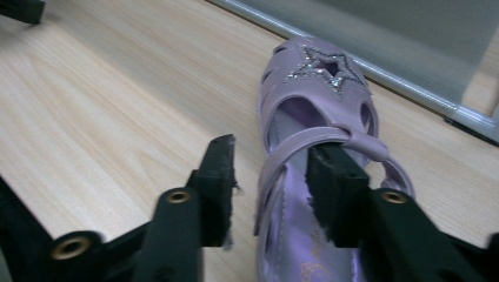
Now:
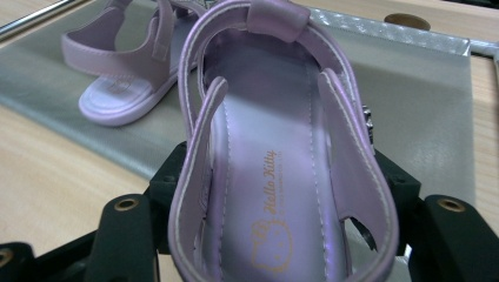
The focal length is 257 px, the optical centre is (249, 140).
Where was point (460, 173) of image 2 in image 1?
[480, 39]
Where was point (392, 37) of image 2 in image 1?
out of view
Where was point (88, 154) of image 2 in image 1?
[199, 0]
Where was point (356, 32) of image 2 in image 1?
out of view
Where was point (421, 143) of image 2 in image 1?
[455, 20]
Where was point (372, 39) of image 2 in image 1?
out of view
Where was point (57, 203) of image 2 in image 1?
[181, 24]
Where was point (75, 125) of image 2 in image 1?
out of view
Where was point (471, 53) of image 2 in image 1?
out of view
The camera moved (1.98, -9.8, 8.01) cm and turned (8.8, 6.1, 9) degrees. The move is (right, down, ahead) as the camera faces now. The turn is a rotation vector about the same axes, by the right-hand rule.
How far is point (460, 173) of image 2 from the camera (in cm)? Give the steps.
Match in image 1: (480, 39)
Lens distortion: small
Without the rotation = (480, 39) rotated by (-8.8, -6.1, -9) degrees = (412, 60)
Disparity in y = 60 − 173 = -113 px
Pixels from centre = 60 − 140 = -80 px
Depth = (focal length × move down − pixels from centre × move ahead) / disparity = (257 × (-9.8) − (-80) × 8.01) / (-113) = (-2518.6 − (-640.8)) / (-113) = -1877.8 / (-113) = 16.6 cm
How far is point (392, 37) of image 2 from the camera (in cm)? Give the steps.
Match in image 1: out of view, so can't triangulate
Depth ≈ 26.2 cm
